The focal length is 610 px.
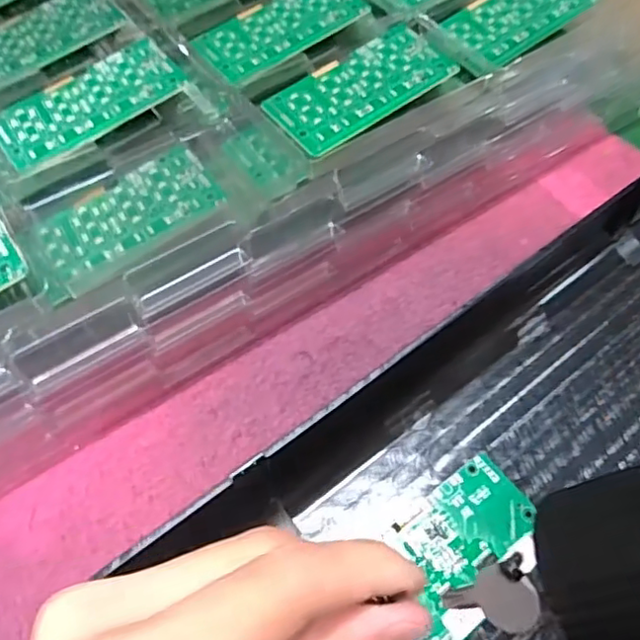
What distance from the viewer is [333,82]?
0.32m

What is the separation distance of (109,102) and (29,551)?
212 mm

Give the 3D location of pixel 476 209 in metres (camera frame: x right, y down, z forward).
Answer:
(0.092, -0.065, 0.361)

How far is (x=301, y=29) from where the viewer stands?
1.122 feet

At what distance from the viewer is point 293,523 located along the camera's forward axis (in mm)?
257

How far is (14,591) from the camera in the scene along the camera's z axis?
24.6 cm

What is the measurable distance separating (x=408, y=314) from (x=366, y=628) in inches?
7.40

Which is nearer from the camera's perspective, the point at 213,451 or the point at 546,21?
the point at 213,451

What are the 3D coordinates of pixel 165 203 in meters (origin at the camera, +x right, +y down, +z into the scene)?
(-0.072, -0.054, 0.286)

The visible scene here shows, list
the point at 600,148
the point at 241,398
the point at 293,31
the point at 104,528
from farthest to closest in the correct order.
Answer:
the point at 600,148, the point at 293,31, the point at 241,398, the point at 104,528

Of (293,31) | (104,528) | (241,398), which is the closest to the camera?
(104,528)

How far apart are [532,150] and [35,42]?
28.8 centimetres

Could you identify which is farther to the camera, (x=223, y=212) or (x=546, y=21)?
(x=546, y=21)

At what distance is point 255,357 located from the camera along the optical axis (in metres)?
0.30

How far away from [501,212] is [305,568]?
273 mm

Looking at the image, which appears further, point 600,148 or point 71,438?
point 600,148

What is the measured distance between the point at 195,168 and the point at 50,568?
0.19 m

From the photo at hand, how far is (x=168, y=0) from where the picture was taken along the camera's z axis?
0.36 meters

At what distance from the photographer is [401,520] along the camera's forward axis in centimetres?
25.6

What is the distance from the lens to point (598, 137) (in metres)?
0.39

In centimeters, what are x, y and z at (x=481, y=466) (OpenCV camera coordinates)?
(7.0, 6.4, 26.6)

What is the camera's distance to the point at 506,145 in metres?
0.34

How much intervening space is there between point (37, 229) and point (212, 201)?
78 mm
